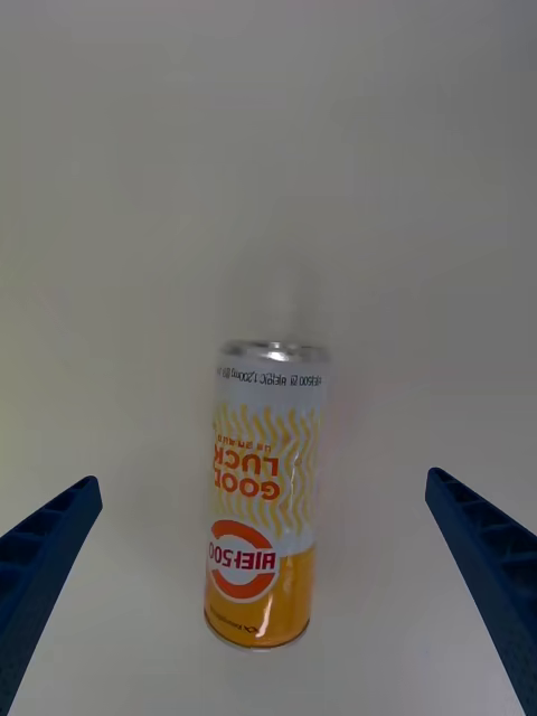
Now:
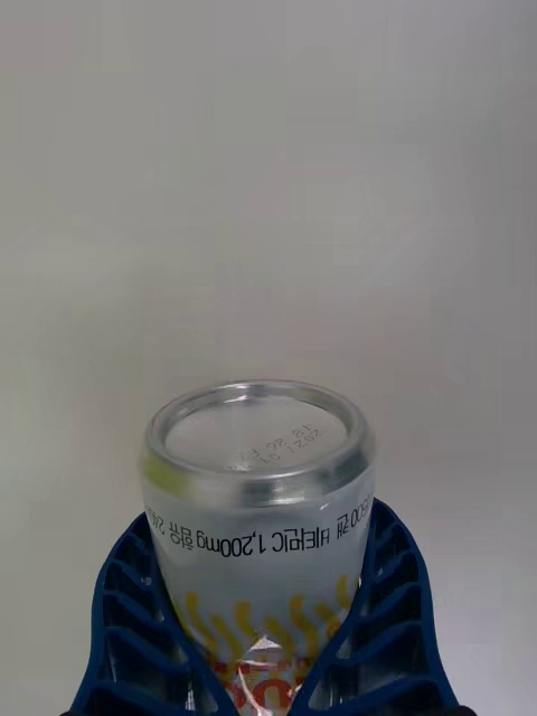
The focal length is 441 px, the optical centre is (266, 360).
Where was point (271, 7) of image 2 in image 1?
[273, 34]
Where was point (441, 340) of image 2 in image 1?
[427, 271]
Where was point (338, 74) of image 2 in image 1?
[326, 72]
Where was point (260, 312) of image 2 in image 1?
[279, 264]
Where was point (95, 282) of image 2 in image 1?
[165, 255]
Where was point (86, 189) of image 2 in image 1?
[157, 190]
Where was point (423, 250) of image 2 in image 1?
[405, 197]
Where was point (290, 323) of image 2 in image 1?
[302, 270]
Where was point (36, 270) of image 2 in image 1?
[128, 252]
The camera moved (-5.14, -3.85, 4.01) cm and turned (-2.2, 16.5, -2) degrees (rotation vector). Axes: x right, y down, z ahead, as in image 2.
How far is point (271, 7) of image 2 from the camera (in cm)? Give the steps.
In image 1: (273, 34)
Lens distortion: small
With the camera's turn undone = (273, 34) rotated by (2.2, -16.5, 2) degrees = (154, -7)
Parallax in x = 154 - 271 = -117 px
Pixels from centre = 154 - 266 = -112 px
Depth = (focal length × move right - pixels from centre × move ahead) / parallax = (441 × (-5.14) - (-112) × 4.01) / (-117) = (-2266.74 - (-449.12)) / (-117) = -1817.62 / (-117) = 15.5 cm
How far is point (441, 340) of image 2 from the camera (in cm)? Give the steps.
In image 1: (427, 271)
Lens distortion: small
With the camera's turn undone = (427, 271) rotated by (2.2, -16.5, 2) degrees = (297, 262)
Parallax in x = 297 - 441 = -144 px
Pixels from centre = 297 - 266 = 31 px
Depth = (focal length × move right - pixels from centre × move ahead) / parallax = (441 × (-5.14) - 31 × 4.01) / (-144) = (-2266.74 - 124.31) / (-144) = -2391.05 / (-144) = 16.6 cm
